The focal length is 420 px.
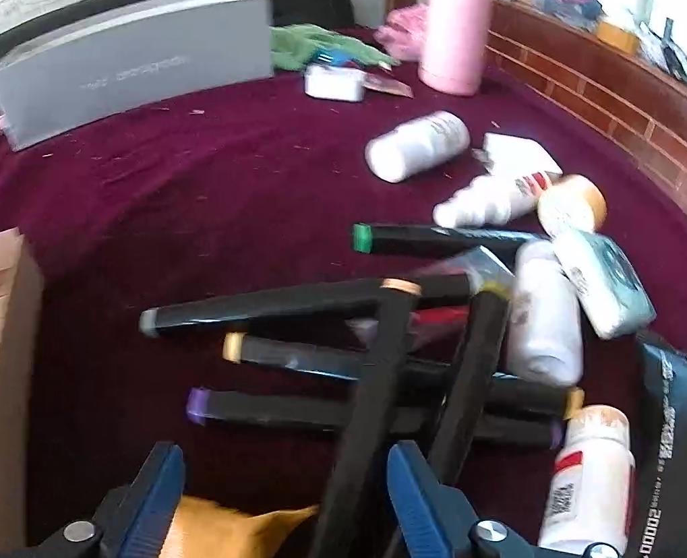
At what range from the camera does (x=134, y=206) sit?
0.23 metres

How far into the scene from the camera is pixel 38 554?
0.05m

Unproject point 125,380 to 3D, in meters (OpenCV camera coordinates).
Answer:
(-0.090, 0.041, 0.151)

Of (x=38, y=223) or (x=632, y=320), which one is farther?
(x=38, y=223)

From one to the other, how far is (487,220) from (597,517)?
167 mm

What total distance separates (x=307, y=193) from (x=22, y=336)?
6.98 inches

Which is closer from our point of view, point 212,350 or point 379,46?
point 212,350

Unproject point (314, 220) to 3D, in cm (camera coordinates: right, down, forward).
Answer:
(-1.6, -3.3, 23.1)

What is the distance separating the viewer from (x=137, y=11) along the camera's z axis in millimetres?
402

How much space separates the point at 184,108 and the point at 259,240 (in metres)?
0.21

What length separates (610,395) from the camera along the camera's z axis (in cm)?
16.4

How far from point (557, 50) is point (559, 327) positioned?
3.181ft

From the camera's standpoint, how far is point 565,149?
1.135 feet

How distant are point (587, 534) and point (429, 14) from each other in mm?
445

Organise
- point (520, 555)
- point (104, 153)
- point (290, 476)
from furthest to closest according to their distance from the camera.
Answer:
point (104, 153)
point (290, 476)
point (520, 555)

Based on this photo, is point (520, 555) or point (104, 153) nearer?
point (520, 555)

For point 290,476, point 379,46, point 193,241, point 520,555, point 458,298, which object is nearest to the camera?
point 520,555

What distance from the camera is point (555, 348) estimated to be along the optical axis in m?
0.15

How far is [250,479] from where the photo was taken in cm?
12.9

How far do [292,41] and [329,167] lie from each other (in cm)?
29.1

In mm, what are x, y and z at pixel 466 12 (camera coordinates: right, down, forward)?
(132, -270, 339)

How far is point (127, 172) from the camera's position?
0.27 m

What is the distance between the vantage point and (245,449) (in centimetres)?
13.7
